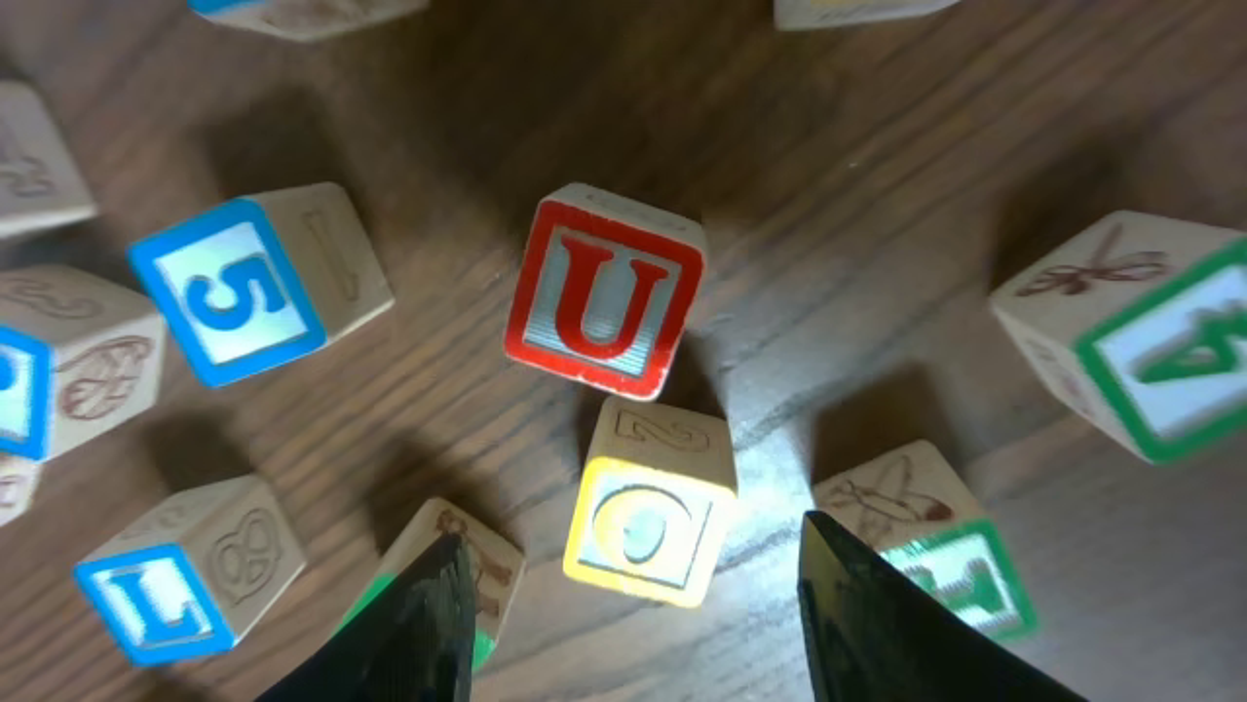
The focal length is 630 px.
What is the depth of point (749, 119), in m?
0.128
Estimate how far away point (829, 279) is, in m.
0.136
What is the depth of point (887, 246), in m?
0.133
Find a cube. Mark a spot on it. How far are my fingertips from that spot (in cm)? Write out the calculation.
Where the fingertips would meet: pixel (616, 580), depth ≈ 9.5 cm
Cube: pixel (262, 279), depth ≈ 11.6 cm
Forward = object depth - fingertip depth = 11.6 - 9.5 = 2.1 cm
Right of the fingertips ≈ -6.5 cm
Down from the fingertips ≈ -4.7 cm
Total distance = √(forward² + right² + down²) = √(2.1² + (-6.5)² + (-4.7)²) = 8.3 cm
